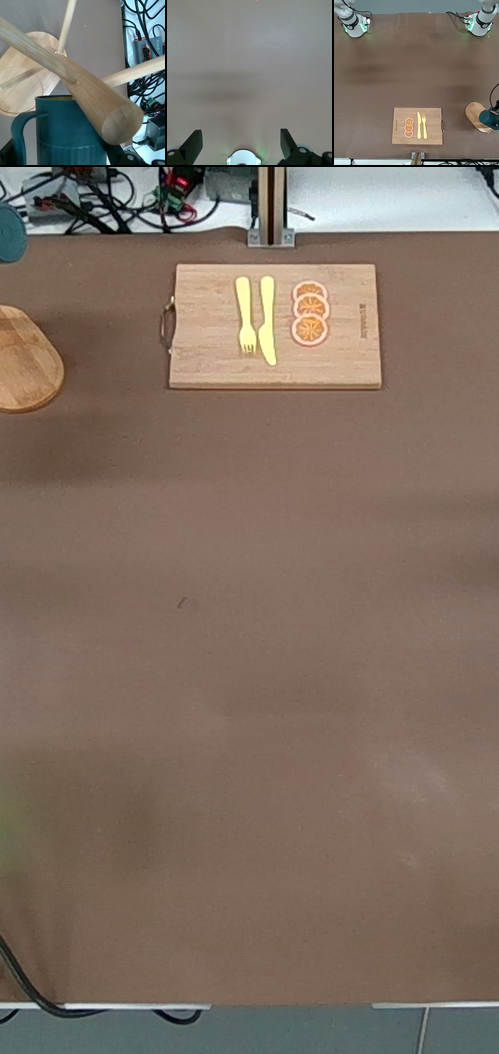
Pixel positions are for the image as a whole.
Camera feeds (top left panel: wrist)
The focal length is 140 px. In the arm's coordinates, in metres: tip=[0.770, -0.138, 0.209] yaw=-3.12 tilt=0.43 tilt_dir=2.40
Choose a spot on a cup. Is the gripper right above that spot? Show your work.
Cup: pixel (69, 134)
Going straight down, the gripper lands at: (43, 85)
Gap right in the picture ≈ -0.006 m (measured in the arm's xy plane; from this camera angle, the point appears right of the landing spot)
Gap up in the picture ≈ 0.044 m (measured in the arm's xy plane; from this camera angle, the point appears below the landing spot)
Picture right, in the arm's axes = (cos(yaw), sin(yaw)) = (cos(-3.12), sin(-3.12)) = (-1.000, -0.022)
Picture up, in the arm's axes = (-sin(yaw), cos(yaw)) = (0.022, -1.000)
Move = gap right × picture right + gap up × picture up = -0.006 × (-1.000, -0.022) + 0.044 × (0.022, -1.000) = (0.007, -0.044) m
Target = tip + move = (0.770, -0.138) + (0.007, -0.044) = (0.777, -0.182) m
Length of the move = √(0.007² + (-0.044)²) = 0.045 m
Lined up (within 0.02 m)? 0.045 ≥ 0.02, so no
